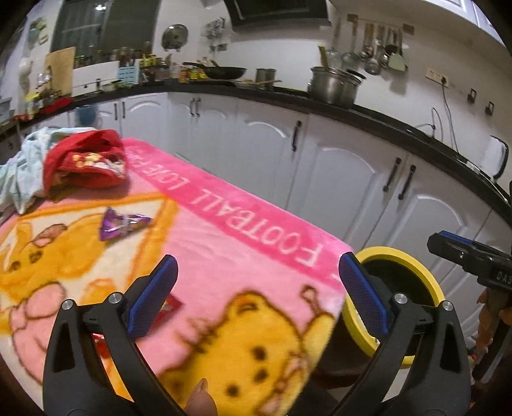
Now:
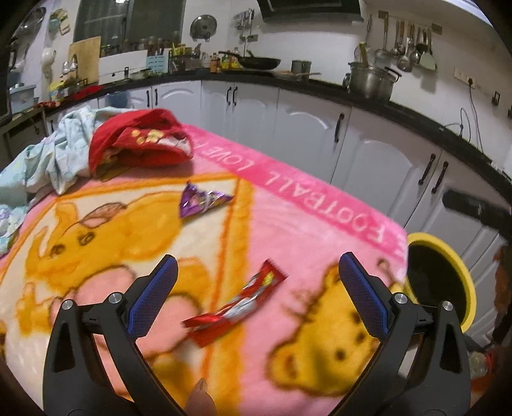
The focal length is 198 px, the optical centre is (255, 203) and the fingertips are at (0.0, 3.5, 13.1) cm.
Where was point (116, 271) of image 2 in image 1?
[52, 286]
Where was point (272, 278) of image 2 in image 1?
[166, 304]
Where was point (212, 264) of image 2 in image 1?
[121, 285]
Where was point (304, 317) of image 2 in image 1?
[196, 347]
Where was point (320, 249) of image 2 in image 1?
[231, 274]
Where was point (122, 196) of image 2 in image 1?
[66, 218]
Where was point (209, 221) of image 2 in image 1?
[128, 244]
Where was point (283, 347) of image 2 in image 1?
[171, 372]
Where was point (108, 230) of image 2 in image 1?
[51, 250]
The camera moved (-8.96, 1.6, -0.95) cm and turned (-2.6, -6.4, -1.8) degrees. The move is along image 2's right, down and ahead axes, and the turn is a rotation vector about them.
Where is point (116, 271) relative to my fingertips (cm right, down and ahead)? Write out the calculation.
In image 1: (52, 286)
Lens distortion: too large to triangulate
Depth by eye ≈ 17.1 cm
Right of the camera ≈ -15.7 cm
Down from the camera ≈ 7.6 cm
Offset = (right, down, depth) - fingertips = (-15.7, 7.6, 17.1) - (0.0, 3.5, 13.1) = (-15.7, 4.1, 4.0) cm
Would closing now pinch that exact spot? no
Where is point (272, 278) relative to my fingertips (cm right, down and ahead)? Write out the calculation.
In image 1: (166, 304)
Lens distortion: too large to triangulate
Depth by eye ≈ 18.2 cm
Right of the camera ≈ 1.6 cm
Down from the camera ≈ 7.3 cm
Offset = (right, down, depth) - fingertips = (1.6, 7.3, 18.2) - (0.0, 3.5, 13.1) = (1.6, 3.8, 5.1) cm
Would closing now pinch that exact spot? no
